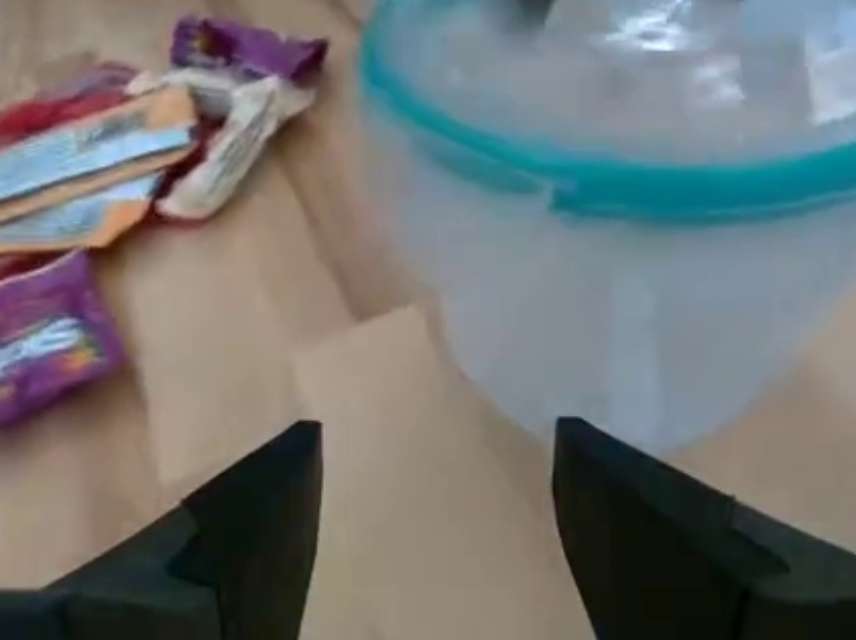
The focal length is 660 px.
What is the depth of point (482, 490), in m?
0.163
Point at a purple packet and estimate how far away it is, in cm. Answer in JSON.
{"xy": [230, 47], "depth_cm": 29.5}
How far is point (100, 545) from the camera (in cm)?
16.7
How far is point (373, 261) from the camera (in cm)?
22.5
